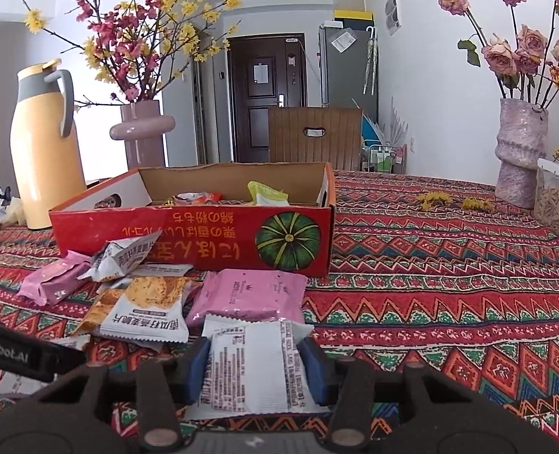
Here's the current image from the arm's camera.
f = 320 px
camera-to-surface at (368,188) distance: 62.3 centimeters
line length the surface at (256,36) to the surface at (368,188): 452.4 centimeters
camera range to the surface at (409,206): 51.5 centimeters
